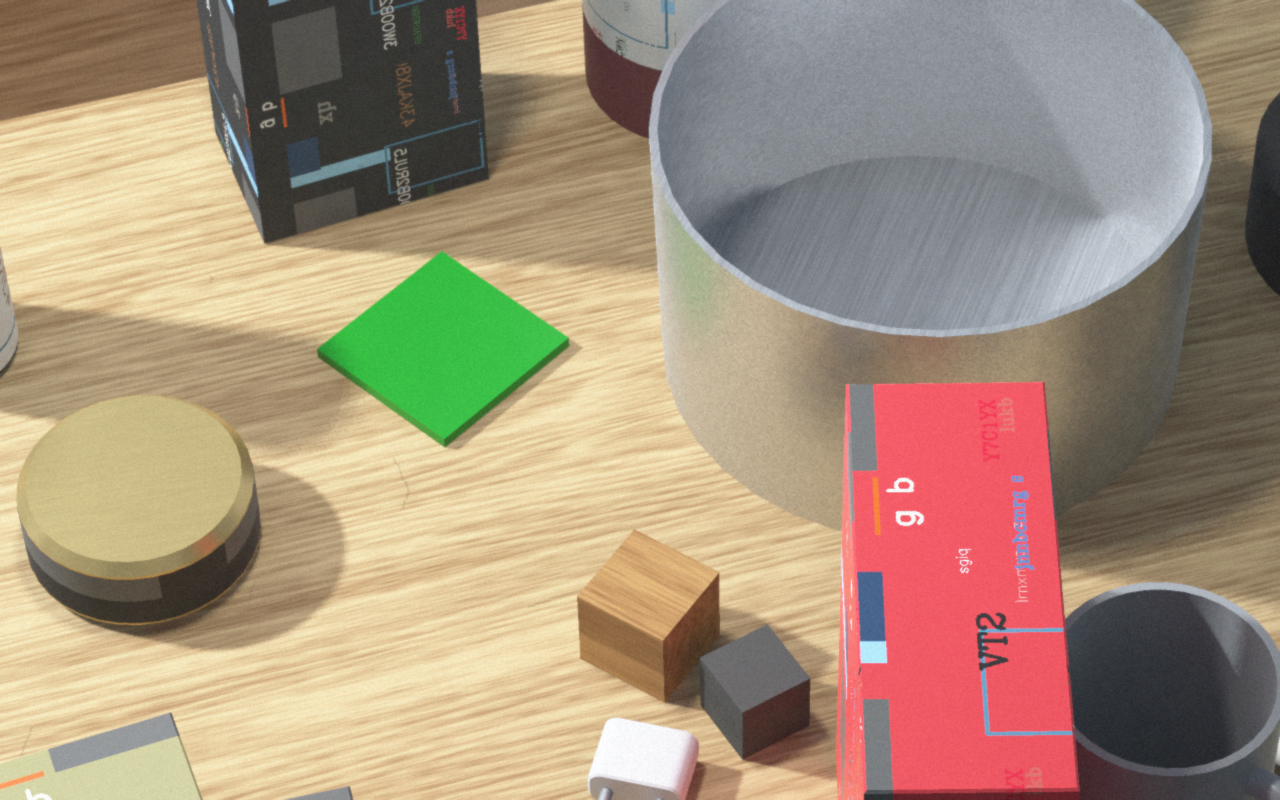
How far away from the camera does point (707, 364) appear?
1.45 m

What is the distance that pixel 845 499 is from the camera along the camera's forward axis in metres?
1.27

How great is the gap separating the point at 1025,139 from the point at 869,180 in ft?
0.21

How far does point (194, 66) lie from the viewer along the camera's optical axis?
278.7cm

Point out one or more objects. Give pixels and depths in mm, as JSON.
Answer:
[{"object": "tile", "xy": [443, 348], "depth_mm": 1525}, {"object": "box", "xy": [952, 598], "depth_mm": 1197}]

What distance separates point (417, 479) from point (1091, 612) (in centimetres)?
28.8

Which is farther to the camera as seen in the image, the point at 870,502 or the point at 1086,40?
the point at 1086,40

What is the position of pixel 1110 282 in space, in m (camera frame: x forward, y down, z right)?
(1.541, -0.045, 0.179)

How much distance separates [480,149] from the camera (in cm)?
157.4

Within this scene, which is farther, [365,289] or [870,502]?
[365,289]

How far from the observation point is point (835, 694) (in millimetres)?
1422

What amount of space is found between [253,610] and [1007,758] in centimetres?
38.1

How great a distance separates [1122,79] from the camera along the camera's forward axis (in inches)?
59.31

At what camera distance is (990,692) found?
1175mm

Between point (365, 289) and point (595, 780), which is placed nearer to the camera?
point (595, 780)

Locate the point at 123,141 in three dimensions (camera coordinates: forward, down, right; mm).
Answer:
(1607, -102, -205)

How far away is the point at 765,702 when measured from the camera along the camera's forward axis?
4.550 feet

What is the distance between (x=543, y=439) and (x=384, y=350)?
2.87 inches
